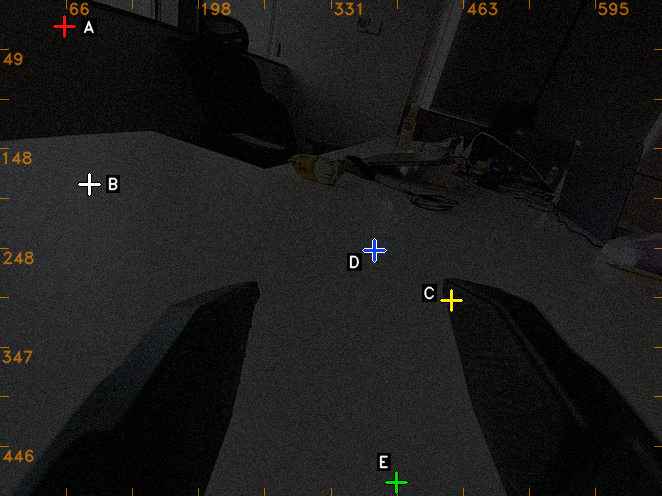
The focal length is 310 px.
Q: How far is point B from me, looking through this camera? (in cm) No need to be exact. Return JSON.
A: {"value_cm": 35}
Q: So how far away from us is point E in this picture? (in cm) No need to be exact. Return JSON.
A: {"value_cm": 16}
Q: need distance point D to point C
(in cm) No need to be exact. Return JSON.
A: {"value_cm": 31}
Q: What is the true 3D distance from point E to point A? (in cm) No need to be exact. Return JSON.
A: {"value_cm": 141}
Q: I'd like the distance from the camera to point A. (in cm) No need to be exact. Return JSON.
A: {"value_cm": 91}
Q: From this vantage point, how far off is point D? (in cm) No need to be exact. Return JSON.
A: {"value_cm": 40}
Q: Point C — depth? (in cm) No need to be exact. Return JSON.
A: {"value_cm": 10}
